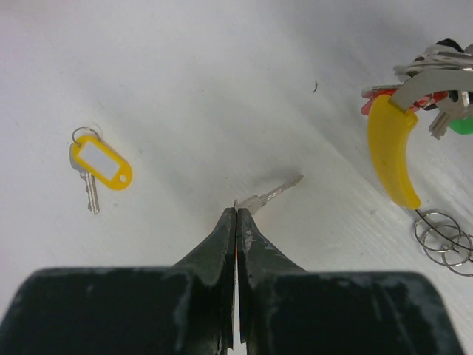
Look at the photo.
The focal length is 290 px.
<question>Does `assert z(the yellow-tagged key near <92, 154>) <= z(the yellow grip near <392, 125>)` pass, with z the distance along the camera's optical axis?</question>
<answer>no</answer>
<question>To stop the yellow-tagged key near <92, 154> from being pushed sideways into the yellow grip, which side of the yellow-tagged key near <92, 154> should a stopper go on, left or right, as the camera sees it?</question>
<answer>right</answer>
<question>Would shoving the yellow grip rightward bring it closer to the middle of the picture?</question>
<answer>no</answer>
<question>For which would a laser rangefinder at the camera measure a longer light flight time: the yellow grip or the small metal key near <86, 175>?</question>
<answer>the small metal key</answer>
